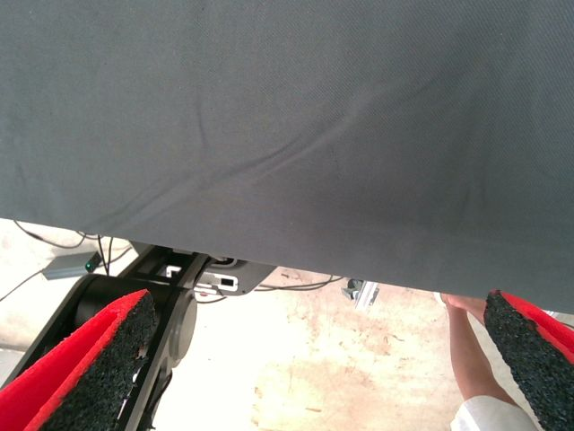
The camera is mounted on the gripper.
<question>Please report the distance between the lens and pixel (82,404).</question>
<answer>Estimated at 0.064 m.</answer>
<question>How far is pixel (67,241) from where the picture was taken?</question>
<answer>Roughly 1.065 m from the viewpoint.</answer>
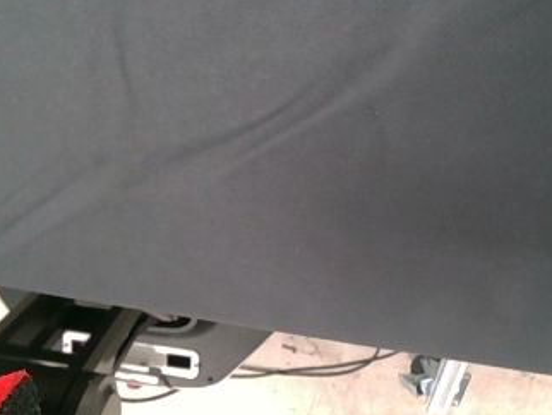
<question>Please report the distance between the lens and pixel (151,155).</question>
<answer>Estimated at 0.219 m.</answer>
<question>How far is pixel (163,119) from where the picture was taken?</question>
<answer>Roughly 0.213 m from the viewpoint.</answer>
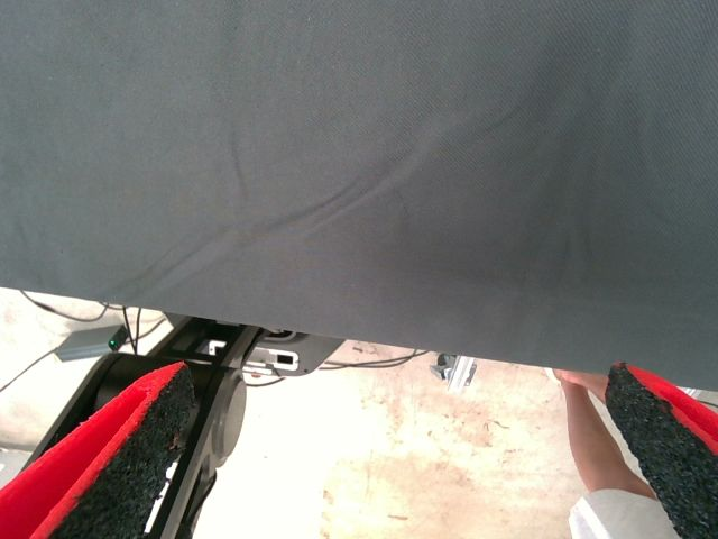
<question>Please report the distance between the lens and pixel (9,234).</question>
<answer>Estimated at 0.228 m.</answer>
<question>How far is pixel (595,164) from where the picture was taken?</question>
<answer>Roughly 0.194 m from the viewpoint.</answer>
